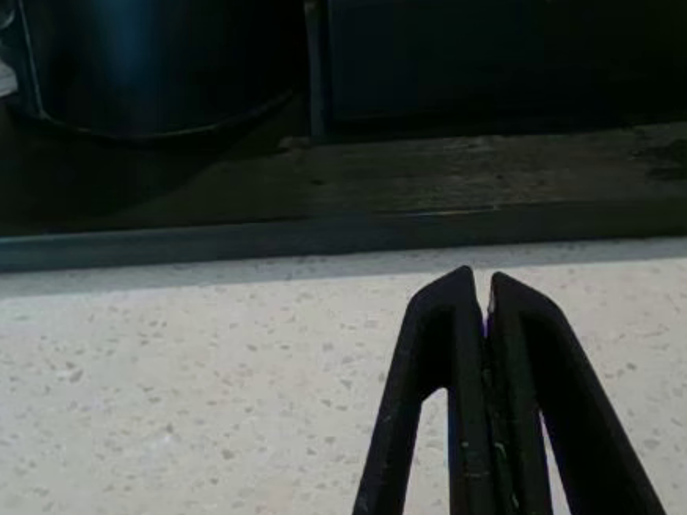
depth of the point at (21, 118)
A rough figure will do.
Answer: 0.46 meters.
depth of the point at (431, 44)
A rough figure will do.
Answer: 0.43 meters.
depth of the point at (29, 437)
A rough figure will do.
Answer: 0.32 meters.
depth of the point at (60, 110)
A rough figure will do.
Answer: 0.44 meters.
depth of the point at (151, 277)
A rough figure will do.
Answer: 0.38 meters.
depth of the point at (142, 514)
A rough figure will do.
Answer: 0.30 meters.
